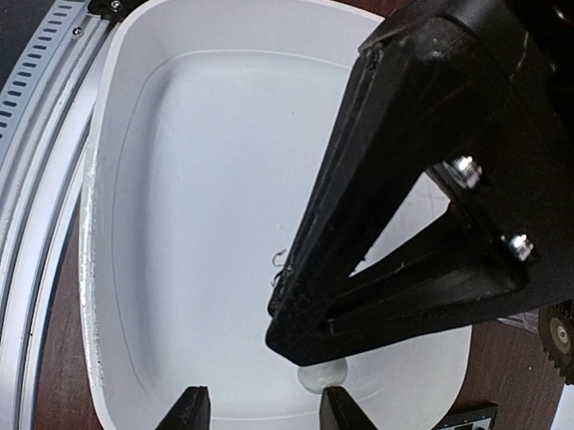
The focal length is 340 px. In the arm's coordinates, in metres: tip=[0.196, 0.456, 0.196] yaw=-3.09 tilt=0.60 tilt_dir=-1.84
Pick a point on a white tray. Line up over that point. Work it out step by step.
White tray: at (225, 81)
Where the gripper would land: (217, 325)
Gap right in the image ≈ 0.004 m
Gap up in the image ≈ 0.214 m
Image right, in the arm's axes = (cos(yaw), sin(yaw)) = (cos(-3.09), sin(-3.09)) = (-0.999, -0.052)
Image up, in the arm's axes = (-sin(yaw), cos(yaw)) = (0.052, -0.999)
Move = gap right · image right + gap up · image up = 0.004 · (-0.999, -0.052) + 0.214 · (0.052, -0.999) = (0.007, -0.214) m
Goal = tip + move = (0.196, 0.456) + (0.007, -0.214) = (0.203, 0.242) m
Distance to move = √(0.007² + (-0.214)²) = 0.214 m
Lined up before moving (within 0.02 m)? 0.214 ≥ 0.02, so no
